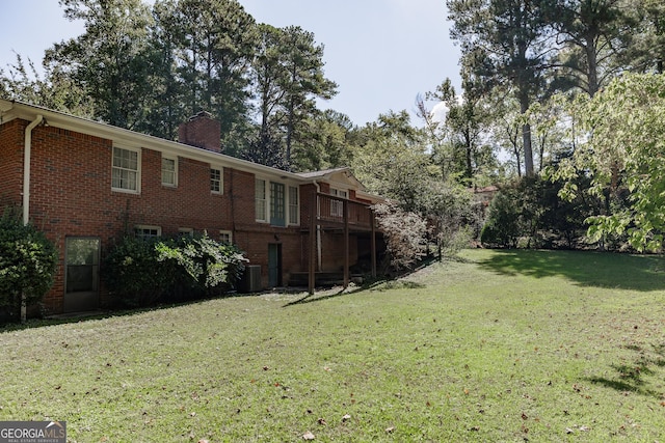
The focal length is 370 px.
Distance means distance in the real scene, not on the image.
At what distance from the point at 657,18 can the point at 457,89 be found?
53.4 ft

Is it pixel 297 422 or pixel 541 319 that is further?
pixel 541 319

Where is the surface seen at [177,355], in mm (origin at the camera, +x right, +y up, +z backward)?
(-2228, -1922, -5367)

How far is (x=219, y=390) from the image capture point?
4.10 metres

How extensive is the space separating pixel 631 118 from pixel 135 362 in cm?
816

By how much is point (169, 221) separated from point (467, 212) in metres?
15.8

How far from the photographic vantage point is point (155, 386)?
4203 millimetres

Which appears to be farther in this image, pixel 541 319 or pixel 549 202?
pixel 549 202

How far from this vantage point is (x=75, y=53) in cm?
2488

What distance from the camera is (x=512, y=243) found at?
23844 mm

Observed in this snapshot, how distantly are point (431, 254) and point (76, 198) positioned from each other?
1643 cm

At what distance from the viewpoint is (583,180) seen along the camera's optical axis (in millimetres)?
21422

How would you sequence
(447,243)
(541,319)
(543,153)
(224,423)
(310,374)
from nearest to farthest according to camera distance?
(224,423) < (310,374) < (541,319) < (447,243) < (543,153)

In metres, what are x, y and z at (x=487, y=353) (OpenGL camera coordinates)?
(2.29, -1.94, -5.52)

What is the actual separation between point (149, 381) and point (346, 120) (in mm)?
38247

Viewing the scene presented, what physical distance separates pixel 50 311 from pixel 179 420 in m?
7.17

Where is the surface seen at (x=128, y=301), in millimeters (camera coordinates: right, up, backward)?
(-5178, -2029, -9492)

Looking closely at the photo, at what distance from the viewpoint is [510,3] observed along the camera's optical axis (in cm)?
2327

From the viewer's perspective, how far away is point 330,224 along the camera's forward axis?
1364cm

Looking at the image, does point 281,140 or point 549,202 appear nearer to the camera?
point 549,202

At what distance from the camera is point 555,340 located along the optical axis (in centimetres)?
627

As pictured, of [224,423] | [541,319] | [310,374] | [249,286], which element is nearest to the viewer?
[224,423]

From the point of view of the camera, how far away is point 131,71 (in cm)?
2547
